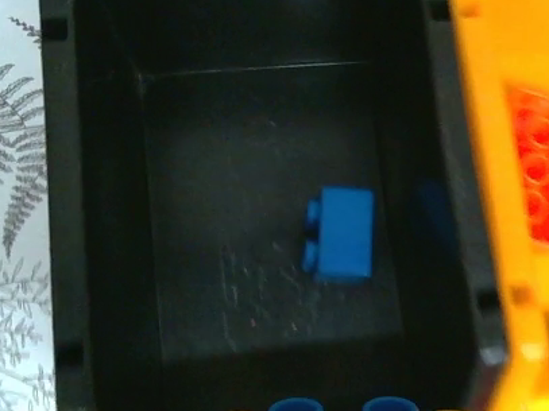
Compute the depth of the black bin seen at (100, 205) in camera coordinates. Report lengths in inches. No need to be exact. 6 in
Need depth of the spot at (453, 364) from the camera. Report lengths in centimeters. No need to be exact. 15 cm
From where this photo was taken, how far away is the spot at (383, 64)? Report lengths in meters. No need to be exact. 0.21 m
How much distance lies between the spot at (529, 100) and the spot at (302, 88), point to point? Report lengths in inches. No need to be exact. 4 in
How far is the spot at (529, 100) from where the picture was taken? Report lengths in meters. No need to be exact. 0.21 m
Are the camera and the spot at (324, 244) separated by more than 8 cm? Yes
